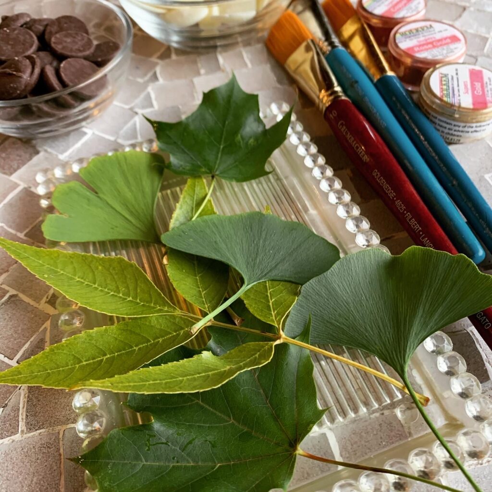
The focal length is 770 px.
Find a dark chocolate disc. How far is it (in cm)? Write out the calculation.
Position in the image: (72, 44)
Edge pixels: (49, 43), (93, 46)
Size in the image = √((93 − 49)² + (46 − 43)²) = 44 px
Real size ≈ 2.1 cm
Distance = focal length × real size ÷ size in the image = 770 × 2.1 ÷ 44 = 36.8 cm
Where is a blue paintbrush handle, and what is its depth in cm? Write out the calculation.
Position in the image: (404, 150)
Edge pixels: (333, 48), (479, 261)
Size in the image = √((479 − 333)² + (261 − 48)²) = 258 px
Real size ≈ 11.1 cm
Distance = focal length × real size ÷ size in the image = 770 × 11.1 ÷ 258 = 33.1 cm
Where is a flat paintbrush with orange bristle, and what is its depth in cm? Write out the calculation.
Position in the image: (352, 129)
Edge pixels: (276, 23), (451, 251)
Size in the image = √((451 − 276)² + (251 − 23)²) = 287 px
Real size ≈ 12.7 cm
Distance = focal length × real size ÷ size in the image = 770 × 12.7 ÷ 287 = 34.1 cm
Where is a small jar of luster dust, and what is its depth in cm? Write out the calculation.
Position in the image: (423, 48)
Edge pixels: (389, 62), (462, 33)
Size in the image = √((462 − 389)² + (62 − 33)²) = 79 px
Real size ≈ 3.8 cm
Distance = focal length × real size ÷ size in the image = 770 × 3.8 ÷ 79 = 37.0 cm
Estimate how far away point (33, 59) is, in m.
0.350
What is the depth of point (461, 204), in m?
0.319
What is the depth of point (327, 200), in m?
0.317
